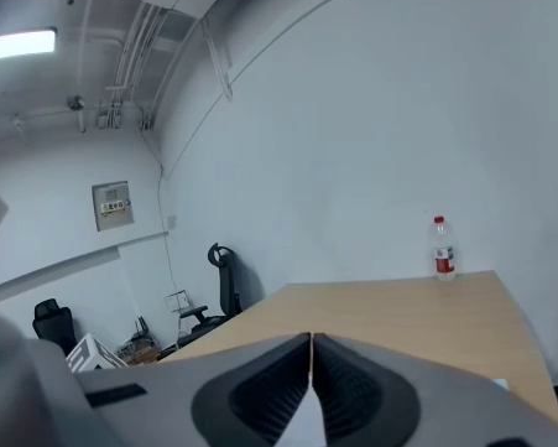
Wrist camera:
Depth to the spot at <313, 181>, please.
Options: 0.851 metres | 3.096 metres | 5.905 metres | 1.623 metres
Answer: 0.851 metres
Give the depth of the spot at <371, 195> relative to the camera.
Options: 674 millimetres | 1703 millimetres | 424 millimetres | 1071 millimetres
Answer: 674 millimetres
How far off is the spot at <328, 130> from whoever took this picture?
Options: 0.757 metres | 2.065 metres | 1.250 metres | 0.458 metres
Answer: 0.757 metres
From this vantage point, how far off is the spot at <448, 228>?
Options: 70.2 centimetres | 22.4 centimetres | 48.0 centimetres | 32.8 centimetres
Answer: 48.0 centimetres
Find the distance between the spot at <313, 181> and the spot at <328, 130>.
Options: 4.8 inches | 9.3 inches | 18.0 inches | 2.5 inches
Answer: 9.3 inches
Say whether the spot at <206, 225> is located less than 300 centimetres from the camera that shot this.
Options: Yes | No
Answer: Yes
